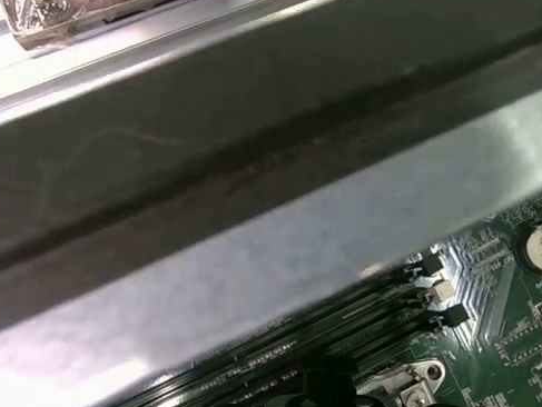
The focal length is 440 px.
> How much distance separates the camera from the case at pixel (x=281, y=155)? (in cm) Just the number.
3.0
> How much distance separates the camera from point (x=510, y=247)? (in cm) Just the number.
18.1
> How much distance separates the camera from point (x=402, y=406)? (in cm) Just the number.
16.3
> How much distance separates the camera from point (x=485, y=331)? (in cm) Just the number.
17.4
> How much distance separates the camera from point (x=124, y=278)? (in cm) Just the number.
2.8
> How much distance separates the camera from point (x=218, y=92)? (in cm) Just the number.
2.9
